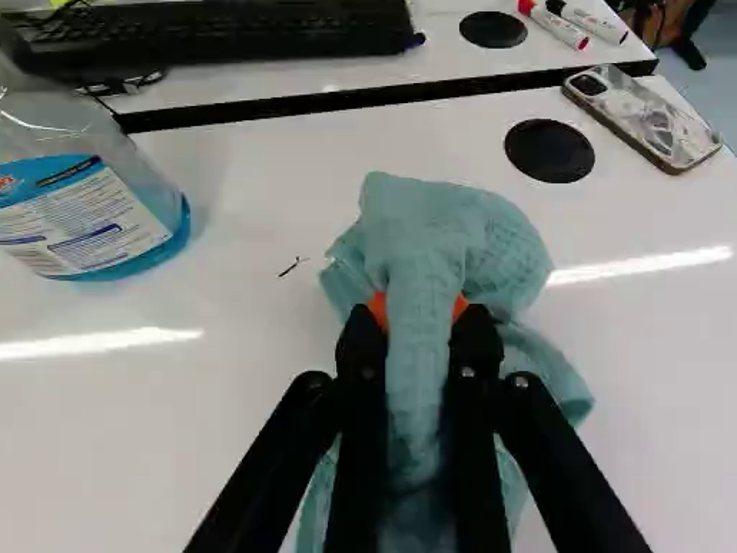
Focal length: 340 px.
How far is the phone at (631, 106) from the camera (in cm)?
36.8
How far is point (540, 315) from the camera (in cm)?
25.7
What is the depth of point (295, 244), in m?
0.28
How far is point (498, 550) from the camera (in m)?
0.08
